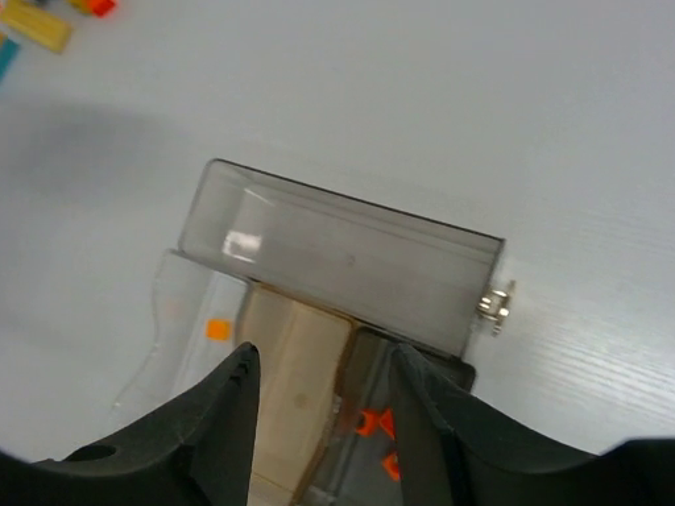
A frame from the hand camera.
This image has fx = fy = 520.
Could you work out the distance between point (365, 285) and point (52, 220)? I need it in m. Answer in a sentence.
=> The distance separating point (365, 285) and point (52, 220) is roughly 0.335 m.
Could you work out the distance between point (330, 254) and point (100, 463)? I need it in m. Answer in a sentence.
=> The distance separating point (330, 254) and point (100, 463) is roughly 0.351 m.
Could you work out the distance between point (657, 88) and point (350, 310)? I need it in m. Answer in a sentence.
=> The distance separating point (657, 88) and point (350, 310) is roughly 0.265 m.
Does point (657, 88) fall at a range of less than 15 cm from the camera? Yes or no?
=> No
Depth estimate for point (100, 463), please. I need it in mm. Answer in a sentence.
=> Seen from the camera, point (100, 463) lies at a depth of 66 mm.
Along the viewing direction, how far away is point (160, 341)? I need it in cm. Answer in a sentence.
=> The distance from the camera to point (160, 341) is 45.4 cm.
